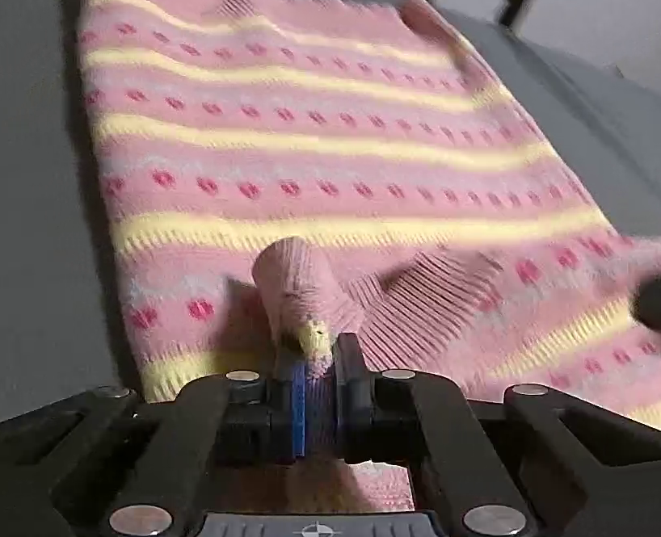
(1) Point (530,11) is it farther from camera than point (102,258)? (Y/N)
Solution: Y.
(2) How distant is point (17,476) from point (530,11)?
Solution: Roughly 196.9 centimeters.
(3) Which is farther out, point (132,321) or point (157,489)?
Solution: point (132,321)
(4) Does point (90,92) or point (17,476) sit farther from the camera?
Solution: The farther one is point (90,92).
(5) Looking at this photo, what's the depth of point (301,528)?
Solution: I'd estimate 6.5 centimeters.
